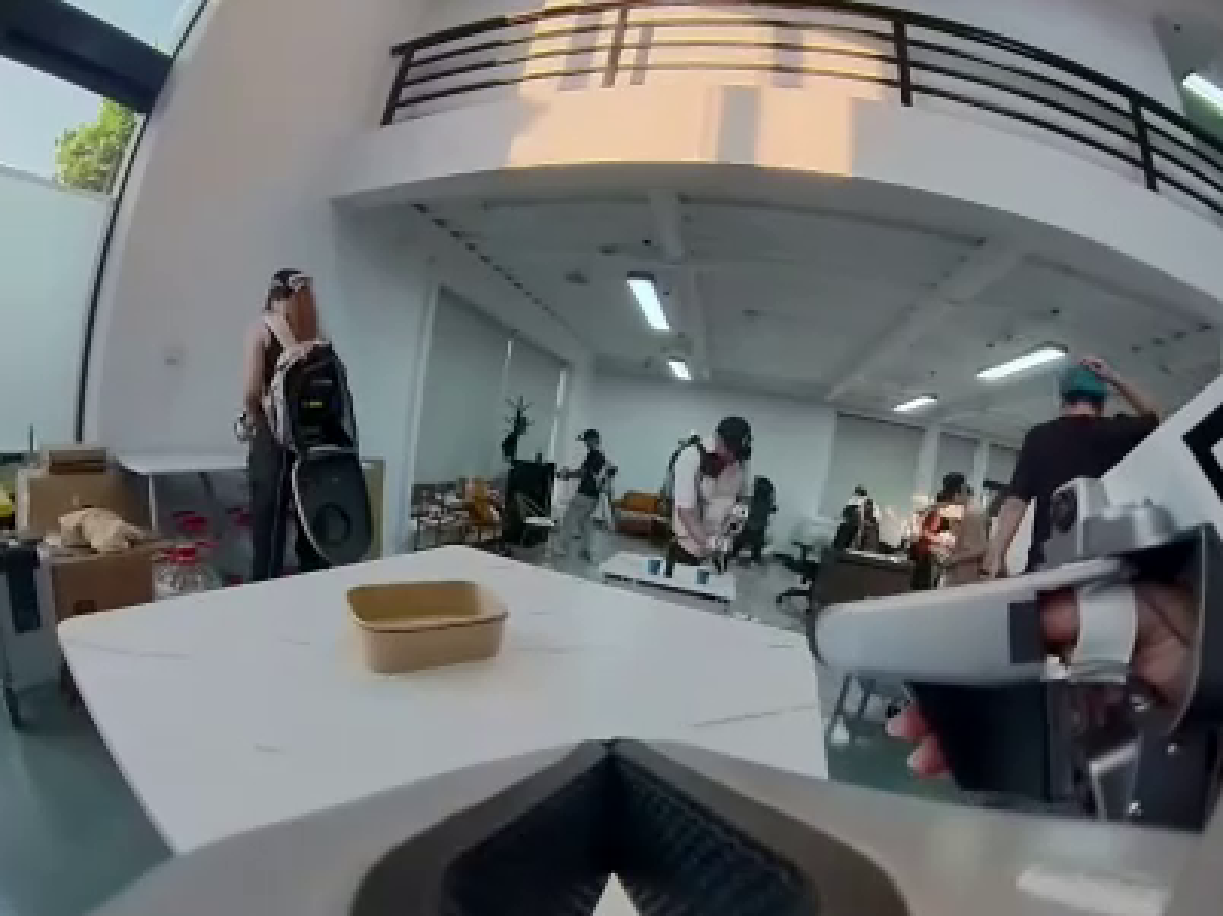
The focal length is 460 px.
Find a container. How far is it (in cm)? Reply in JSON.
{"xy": [397, 640], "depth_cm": 40.4}
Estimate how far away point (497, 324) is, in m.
4.502
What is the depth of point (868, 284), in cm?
297.2
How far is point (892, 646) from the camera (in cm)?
13.2
